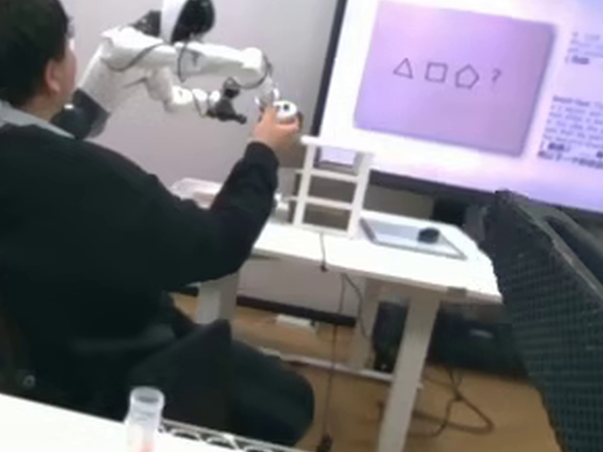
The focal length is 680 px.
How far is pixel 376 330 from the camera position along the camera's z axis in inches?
126.09

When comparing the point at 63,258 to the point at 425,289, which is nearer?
the point at 63,258

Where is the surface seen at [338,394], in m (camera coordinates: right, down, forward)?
(0.138, 0.680, 2.766)

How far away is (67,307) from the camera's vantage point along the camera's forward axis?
111.6 cm

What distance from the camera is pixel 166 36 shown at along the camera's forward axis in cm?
225.0

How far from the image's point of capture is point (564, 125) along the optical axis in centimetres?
314.0

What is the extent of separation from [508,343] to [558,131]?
38.05 inches

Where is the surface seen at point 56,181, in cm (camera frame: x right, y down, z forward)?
(-41.0, -7.5, 108.1)

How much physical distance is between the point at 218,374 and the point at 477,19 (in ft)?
7.624

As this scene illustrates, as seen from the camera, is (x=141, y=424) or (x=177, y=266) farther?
(x=177, y=266)

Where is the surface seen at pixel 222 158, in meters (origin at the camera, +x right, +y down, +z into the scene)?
(-0.414, -0.345, 3.460)

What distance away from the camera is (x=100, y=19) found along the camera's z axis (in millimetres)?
3315

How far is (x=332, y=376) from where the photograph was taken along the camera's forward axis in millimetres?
2920

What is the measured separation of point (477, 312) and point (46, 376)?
2.707m

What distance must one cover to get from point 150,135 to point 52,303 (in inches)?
95.94

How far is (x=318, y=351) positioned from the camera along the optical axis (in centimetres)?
323.7

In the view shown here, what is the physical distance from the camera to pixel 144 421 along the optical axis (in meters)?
0.596

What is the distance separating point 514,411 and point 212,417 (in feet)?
6.574

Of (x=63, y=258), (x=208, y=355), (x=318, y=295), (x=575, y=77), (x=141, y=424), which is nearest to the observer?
(x=141, y=424)

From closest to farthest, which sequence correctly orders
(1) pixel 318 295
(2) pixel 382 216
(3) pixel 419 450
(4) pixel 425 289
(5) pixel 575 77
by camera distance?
(4) pixel 425 289, (3) pixel 419 450, (2) pixel 382 216, (5) pixel 575 77, (1) pixel 318 295

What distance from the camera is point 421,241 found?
7.716 ft

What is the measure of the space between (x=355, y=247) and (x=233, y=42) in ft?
5.412

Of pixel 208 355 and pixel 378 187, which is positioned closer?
pixel 208 355
